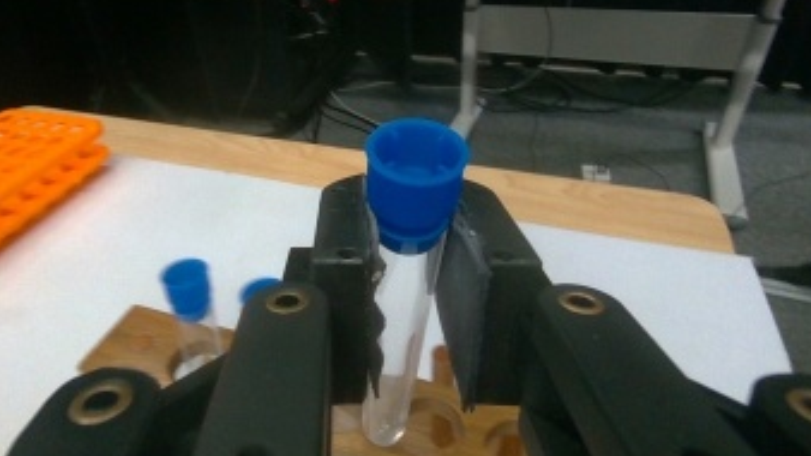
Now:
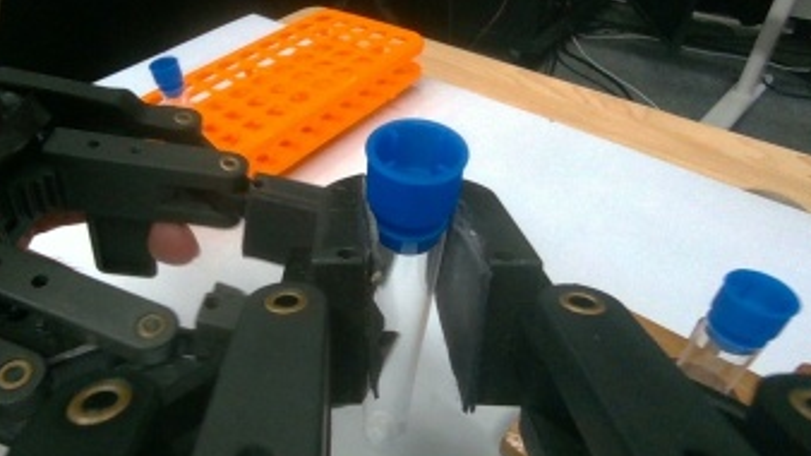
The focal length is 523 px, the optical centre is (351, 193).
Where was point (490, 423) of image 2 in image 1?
hidden
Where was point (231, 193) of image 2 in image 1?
moved
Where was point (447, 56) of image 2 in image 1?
[145, 132]
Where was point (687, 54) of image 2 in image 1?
[421, 91]
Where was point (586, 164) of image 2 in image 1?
[253, 203]
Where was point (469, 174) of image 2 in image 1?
[151, 235]
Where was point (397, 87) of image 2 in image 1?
[83, 170]
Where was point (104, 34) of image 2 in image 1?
out of view
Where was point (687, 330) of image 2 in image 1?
hidden
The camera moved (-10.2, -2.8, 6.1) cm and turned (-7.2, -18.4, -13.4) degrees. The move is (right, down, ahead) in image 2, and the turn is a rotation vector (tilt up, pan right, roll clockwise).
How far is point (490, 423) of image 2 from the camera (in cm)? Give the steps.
In image 1: hidden, so can't triangulate
Estimated depth ≈ 23.6 cm
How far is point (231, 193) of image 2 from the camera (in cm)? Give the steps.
In image 1: it moved, so can't triangulate
Estimated depth ≈ 14.0 cm
